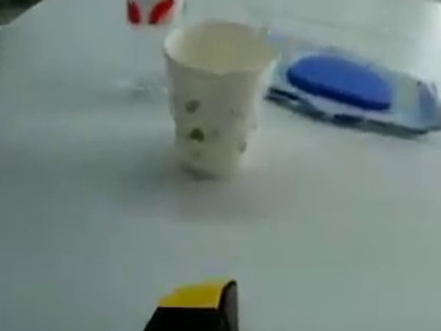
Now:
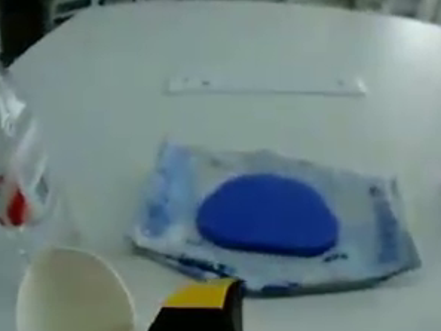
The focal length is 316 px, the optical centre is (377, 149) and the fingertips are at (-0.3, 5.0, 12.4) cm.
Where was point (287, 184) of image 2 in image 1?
[355, 65]
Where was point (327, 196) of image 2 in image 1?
[384, 78]
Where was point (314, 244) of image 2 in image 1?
[373, 99]
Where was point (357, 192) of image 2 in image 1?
[407, 81]
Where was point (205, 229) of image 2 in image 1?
[293, 78]
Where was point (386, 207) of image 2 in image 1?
[428, 92]
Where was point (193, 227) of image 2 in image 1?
[285, 78]
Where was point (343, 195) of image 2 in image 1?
[397, 80]
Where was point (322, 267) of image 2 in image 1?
[378, 115]
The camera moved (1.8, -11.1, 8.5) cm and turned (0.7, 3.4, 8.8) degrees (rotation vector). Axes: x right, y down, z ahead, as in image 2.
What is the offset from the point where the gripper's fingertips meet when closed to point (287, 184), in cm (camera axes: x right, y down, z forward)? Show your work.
Match in image 1: (355, 65)
Lens distortion: small
Without the rotation = (355, 65) rotated by (-0.7, -3.4, -8.8) degrees = (324, 74)
Parallax in y = 74 − 184 = -110 px
Pixels from centre = 74 − 149 = -75 px
Depth = (focal length × move down − pixels from centre × move ahead) ÷ parallax = (316 × (-11.1) − (-75) × 8.5) ÷ (-110) = (-3507.6 − (-637.5)) ÷ (-110) = -2870.1 ÷ (-110) = 26.1 cm
Right of the camera ≈ -7.7 cm
Down from the camera ≈ 3.0 cm
From the fingertips = (right, down, depth) − fingertips = (-7.7, 3.0, 26.1) − (-0.3, 5.0, 12.4) = (-7.4, -2.0, 13.7) cm
Between the fingers? no
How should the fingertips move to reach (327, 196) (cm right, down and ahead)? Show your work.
Match in image 1: (384, 78)
Lens distortion: small
Without the rotation = (384, 78) rotated by (-0.7, -3.4, -8.8) degrees = (355, 83)
Parallax in y = 83 − 196 = -113 px
Pixels from centre = 83 − 149 = -66 px
Depth = (focal length × move down − pixels from centre × move ahead) ÷ parallax = (316 × (-11.1) − (-66) × 8.5) ÷ (-113) = (-3507.6 − (-561)) ÷ (-113) = -2946.6 ÷ (-113) = 26.1 cm
Right of the camera = (x − centre x) × depth ÷ focal length = (327 − 377) × 26.1 ÷ 316 = -4.1 cm
Down from the camera = (y − centre y) × depth ÷ focal length = (196 − 149) × 26.1 ÷ 316 = 3.9 cm
From the fingertips = (right, down, depth) − fingertips = (-4.1, 3.9, 26.1) − (-0.3, 5.0, 12.4) = (-3.8, -1.1, 13.7) cm
Between the fingers? no
